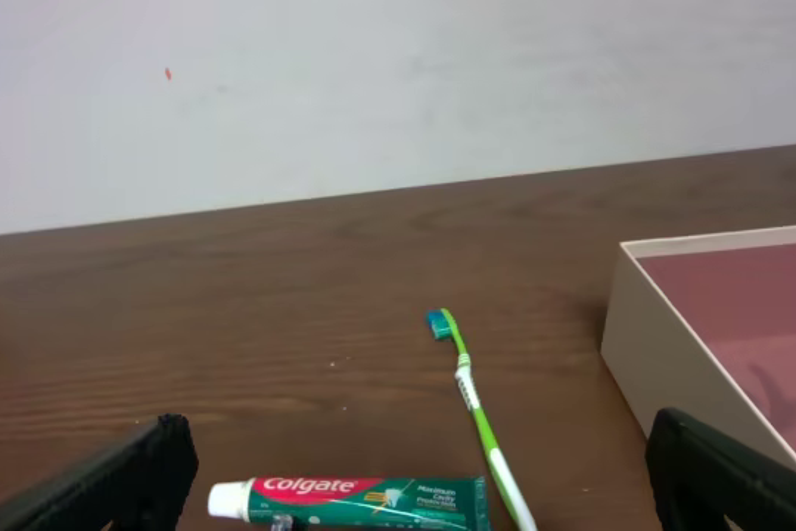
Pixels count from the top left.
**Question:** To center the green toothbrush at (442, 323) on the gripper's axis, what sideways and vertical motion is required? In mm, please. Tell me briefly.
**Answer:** Move 26mm right and 133mm down.

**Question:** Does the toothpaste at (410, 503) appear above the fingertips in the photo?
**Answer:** No.

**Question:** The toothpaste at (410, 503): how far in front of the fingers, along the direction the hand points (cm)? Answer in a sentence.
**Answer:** Depth-wise, along the approach, the toothpaste at (410, 503) lies in front of the fingers by 9.4cm.

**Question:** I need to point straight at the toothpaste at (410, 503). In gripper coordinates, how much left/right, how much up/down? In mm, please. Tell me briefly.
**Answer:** You'd move 1mm right and 143mm down.

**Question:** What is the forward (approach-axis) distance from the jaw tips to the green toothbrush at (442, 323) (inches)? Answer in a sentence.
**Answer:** The remaining forward travel before the fingers are even with the green toothbrush at (442, 323) is 9.7in.

